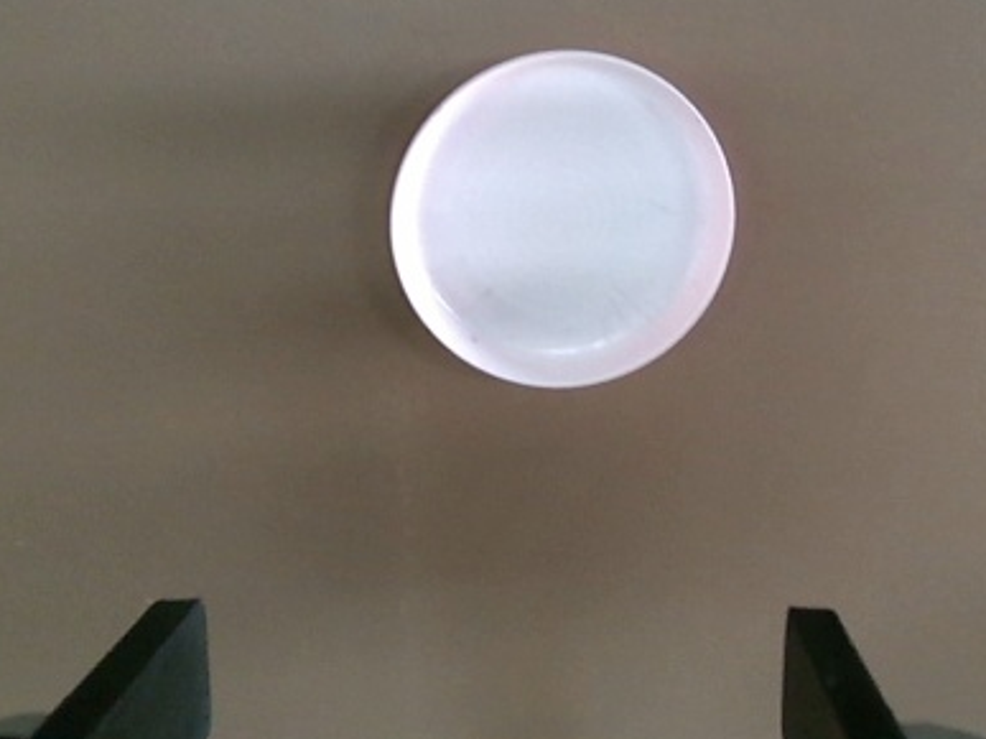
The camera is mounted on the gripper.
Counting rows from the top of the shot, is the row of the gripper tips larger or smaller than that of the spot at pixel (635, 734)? The row number is smaller for the gripper tips.
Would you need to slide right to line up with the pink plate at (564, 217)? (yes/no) yes
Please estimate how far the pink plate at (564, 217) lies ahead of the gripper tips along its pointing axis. The pink plate at (564, 217) is 38.6 centimetres ahead.
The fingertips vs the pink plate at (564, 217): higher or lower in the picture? The fingertips are lower in the picture.
